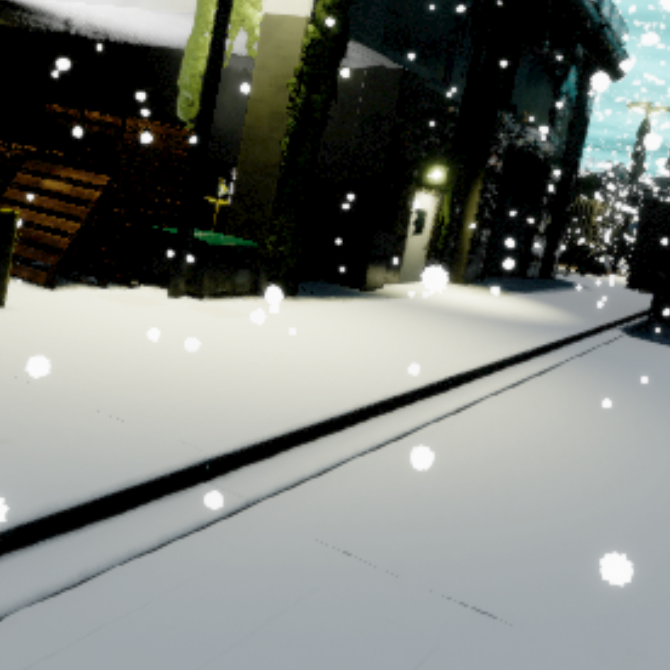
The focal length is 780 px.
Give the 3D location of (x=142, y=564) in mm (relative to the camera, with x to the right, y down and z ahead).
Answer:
(-1152, 1358, 4956)

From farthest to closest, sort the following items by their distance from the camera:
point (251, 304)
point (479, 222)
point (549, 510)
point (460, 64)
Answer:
1. point (479, 222)
2. point (460, 64)
3. point (251, 304)
4. point (549, 510)

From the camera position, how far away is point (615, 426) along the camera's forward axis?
10.5m

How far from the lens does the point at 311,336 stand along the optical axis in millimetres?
11306

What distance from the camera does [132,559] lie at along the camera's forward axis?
4977 mm

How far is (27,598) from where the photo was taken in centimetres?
432

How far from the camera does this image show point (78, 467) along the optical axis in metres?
5.52

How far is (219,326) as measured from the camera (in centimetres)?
1082

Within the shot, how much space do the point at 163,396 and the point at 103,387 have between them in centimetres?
55

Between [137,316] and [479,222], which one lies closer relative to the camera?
[137,316]

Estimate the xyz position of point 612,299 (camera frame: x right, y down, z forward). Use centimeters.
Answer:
(999, -135, 2728)

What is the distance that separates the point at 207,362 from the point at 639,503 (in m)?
4.73

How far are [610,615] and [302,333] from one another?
22.1 ft

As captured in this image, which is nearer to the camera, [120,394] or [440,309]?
[120,394]

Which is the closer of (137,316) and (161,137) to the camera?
(137,316)

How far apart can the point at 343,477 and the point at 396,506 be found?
25.3 inches

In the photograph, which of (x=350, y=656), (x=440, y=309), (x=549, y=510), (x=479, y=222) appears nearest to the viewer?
(x=350, y=656)

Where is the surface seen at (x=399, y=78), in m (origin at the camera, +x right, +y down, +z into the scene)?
(1.43, -5.61, 16.35)

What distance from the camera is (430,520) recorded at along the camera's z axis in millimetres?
6345

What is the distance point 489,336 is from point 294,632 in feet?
33.9

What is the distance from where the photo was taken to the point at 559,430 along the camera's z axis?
969 centimetres

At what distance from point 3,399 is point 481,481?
4.25m

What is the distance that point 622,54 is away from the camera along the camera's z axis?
27.6m
